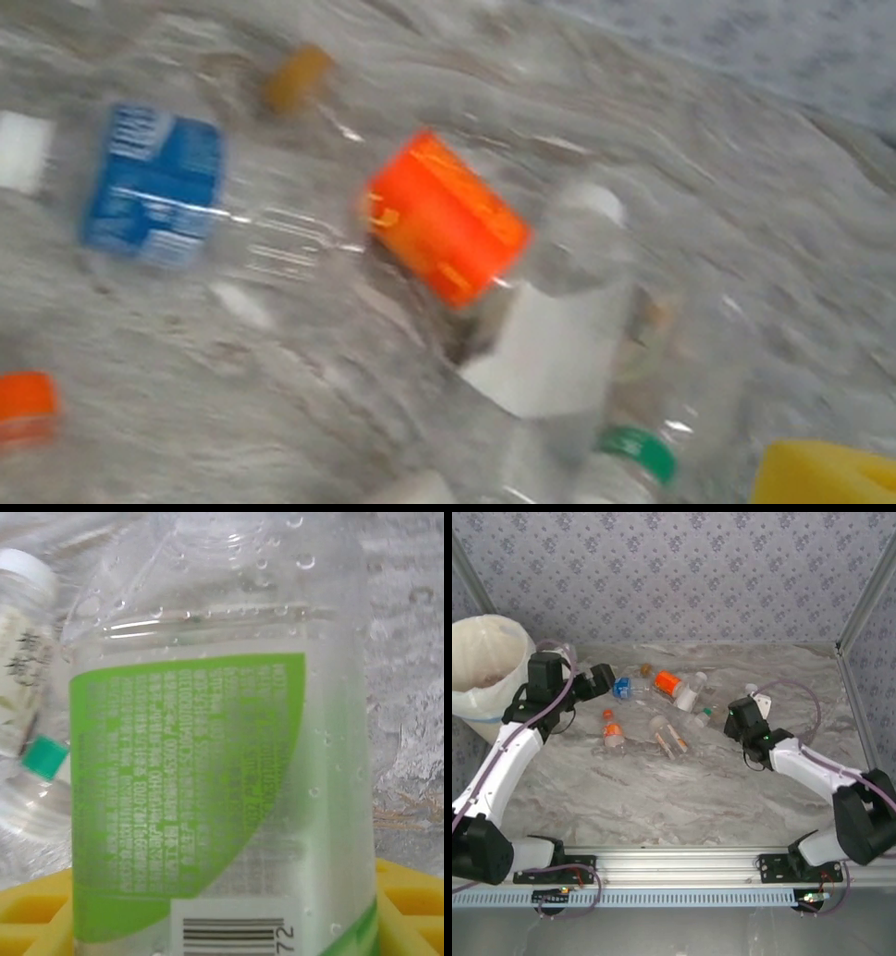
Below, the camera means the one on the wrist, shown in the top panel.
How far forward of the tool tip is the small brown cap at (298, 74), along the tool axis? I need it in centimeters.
31.2 centimetres
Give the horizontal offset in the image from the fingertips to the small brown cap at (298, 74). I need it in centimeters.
2.6 centimetres to the left
